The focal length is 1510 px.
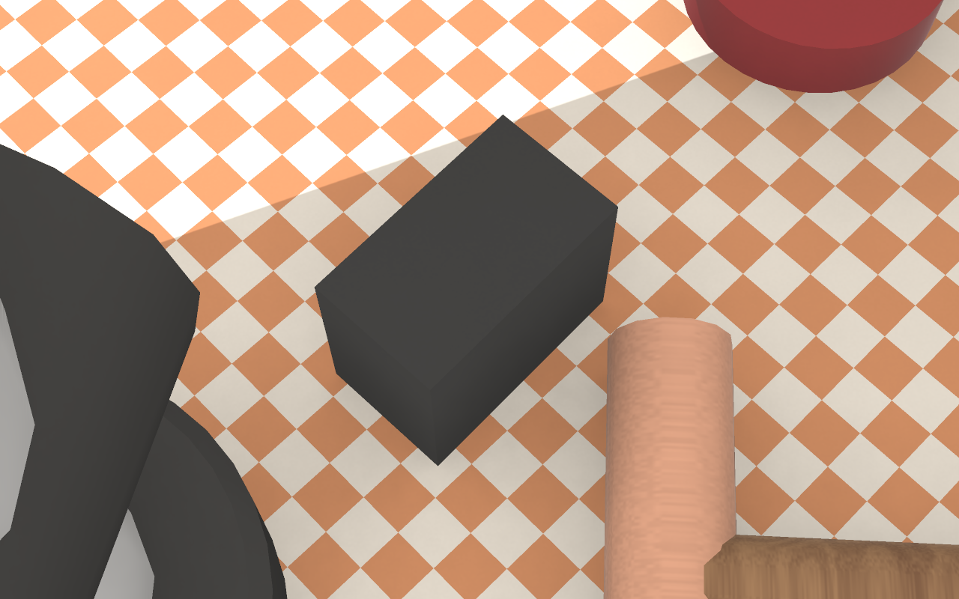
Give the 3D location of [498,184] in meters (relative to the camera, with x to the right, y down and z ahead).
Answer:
(0.004, -0.023, 0.305)

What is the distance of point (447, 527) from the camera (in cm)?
32.2

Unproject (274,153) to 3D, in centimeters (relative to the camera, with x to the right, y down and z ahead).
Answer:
(-4.9, -3.5, 36.1)

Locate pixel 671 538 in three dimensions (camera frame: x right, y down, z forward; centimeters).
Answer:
(3.8, 4.7, 29.4)

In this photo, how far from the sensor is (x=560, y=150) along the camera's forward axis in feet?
1.185

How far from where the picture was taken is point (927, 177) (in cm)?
35.7

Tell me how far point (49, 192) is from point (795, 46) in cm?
20.6

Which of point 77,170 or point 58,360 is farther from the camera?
point 77,170

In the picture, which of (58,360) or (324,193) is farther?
(324,193)

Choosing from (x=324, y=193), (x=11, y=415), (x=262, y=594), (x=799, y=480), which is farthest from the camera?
(x=324, y=193)

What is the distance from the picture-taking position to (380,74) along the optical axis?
0.371 meters

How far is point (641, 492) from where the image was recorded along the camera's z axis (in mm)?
300

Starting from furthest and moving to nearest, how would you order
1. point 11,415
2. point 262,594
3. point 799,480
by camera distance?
point 799,480 → point 262,594 → point 11,415

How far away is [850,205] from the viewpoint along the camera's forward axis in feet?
1.163

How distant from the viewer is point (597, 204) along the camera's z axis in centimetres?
30.3

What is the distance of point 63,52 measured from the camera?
37.4cm

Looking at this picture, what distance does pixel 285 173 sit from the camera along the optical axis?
35.9 cm

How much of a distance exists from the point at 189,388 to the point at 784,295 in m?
0.137

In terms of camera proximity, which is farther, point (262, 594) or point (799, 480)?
point (799, 480)

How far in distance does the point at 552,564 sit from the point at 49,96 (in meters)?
0.168

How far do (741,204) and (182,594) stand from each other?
15.9 cm

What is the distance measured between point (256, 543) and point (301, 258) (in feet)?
0.274

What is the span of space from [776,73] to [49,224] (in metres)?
0.213
